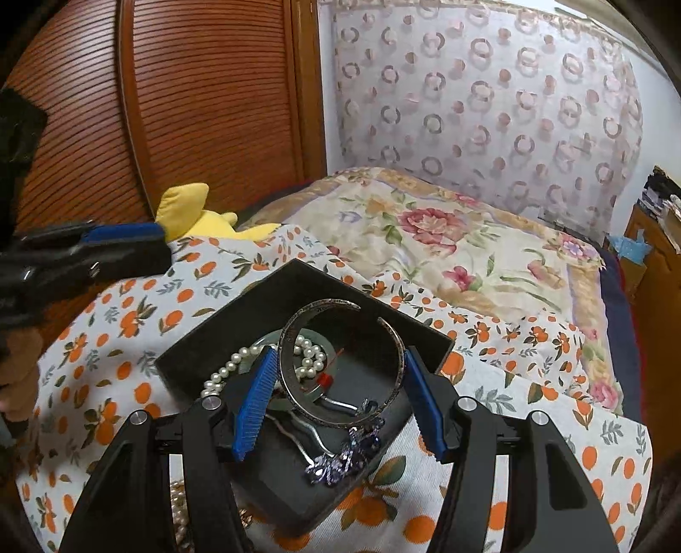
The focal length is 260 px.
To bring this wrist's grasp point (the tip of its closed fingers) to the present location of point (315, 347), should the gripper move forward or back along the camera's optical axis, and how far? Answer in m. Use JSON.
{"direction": "forward", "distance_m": 0.057}

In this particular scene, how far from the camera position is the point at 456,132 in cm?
142.2

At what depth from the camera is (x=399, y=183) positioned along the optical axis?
113.2cm

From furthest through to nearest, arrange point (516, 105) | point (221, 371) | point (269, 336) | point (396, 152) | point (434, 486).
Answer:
point (396, 152) > point (516, 105) > point (269, 336) > point (221, 371) > point (434, 486)

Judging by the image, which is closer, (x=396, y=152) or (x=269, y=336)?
(x=269, y=336)

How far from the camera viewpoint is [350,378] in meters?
0.18

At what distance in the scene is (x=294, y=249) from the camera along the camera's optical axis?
62.3 centimetres

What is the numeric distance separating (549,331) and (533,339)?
42 millimetres

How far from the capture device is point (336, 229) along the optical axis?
2.789 ft

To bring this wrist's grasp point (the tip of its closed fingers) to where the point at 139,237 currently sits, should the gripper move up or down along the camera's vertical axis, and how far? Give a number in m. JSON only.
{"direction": "up", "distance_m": 0.059}

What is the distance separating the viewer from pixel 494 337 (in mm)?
478

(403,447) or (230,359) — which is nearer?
(403,447)

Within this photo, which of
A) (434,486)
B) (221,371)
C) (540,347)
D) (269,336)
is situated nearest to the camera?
(434,486)

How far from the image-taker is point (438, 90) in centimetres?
129.7

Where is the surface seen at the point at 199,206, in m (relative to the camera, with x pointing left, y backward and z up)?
(0.312, -0.507, 0.180)

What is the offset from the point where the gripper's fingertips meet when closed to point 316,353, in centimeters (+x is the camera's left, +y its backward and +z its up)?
(1.7, -5.5, -1.1)

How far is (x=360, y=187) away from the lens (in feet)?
3.49

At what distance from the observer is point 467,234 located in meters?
0.85

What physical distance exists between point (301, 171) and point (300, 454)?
123.8 cm

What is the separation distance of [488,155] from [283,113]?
1333 millimetres

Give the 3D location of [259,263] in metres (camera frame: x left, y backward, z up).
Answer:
(0.154, -0.489, 0.047)

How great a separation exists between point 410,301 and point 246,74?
974 millimetres

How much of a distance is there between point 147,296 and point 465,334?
55.6 cm

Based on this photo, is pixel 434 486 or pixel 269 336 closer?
pixel 434 486

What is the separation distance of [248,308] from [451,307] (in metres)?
0.51

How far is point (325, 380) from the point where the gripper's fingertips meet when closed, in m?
0.04

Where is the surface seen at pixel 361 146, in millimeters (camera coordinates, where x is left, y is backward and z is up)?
(-182, -1883, 1122)
